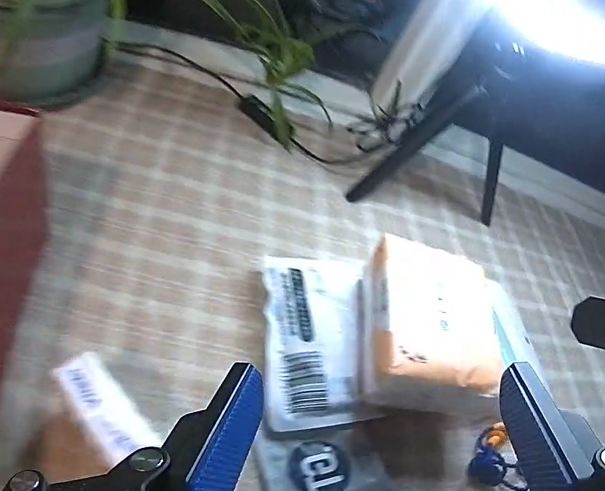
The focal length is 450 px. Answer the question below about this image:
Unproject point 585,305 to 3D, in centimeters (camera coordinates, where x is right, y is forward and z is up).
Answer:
(10.2, 13.9, -2.2)

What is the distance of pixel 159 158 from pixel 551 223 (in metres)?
0.487

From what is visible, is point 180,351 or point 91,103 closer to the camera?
point 180,351

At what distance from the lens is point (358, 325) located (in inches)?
11.65

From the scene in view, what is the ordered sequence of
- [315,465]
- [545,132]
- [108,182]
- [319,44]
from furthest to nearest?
[545,132]
[319,44]
[108,182]
[315,465]

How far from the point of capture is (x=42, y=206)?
25.2cm

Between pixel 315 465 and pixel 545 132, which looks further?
pixel 545 132

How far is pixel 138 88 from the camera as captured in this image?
41.9cm

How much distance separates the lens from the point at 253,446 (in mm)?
239

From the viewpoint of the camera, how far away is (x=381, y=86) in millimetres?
507

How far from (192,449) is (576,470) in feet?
0.246

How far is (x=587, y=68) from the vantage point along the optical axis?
47.6 cm

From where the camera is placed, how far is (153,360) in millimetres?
256

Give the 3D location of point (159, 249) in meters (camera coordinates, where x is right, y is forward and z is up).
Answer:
(-0.102, 0.309, -0.003)

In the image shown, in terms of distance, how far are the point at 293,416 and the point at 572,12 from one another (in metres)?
0.362

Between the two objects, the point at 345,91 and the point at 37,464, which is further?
the point at 345,91

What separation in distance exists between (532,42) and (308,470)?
1.189 feet

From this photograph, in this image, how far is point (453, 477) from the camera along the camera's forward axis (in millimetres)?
262

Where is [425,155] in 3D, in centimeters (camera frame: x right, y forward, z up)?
(14.7, 52.6, 11.1)

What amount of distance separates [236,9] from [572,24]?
0.960ft

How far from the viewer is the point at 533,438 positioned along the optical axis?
0.266ft

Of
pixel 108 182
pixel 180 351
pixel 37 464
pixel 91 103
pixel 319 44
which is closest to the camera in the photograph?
pixel 37 464

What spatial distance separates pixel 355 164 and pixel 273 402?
0.280 meters
